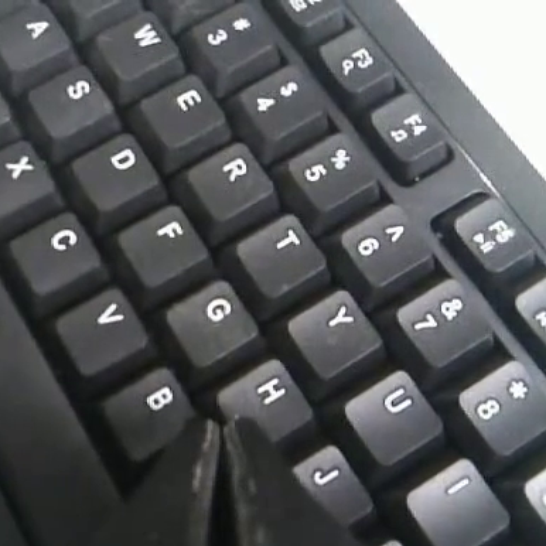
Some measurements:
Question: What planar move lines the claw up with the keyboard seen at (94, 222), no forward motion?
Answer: Translate 0.02 metres left and 0.04 metres up.

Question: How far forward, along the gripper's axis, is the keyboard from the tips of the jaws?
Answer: About 0.04 metres.

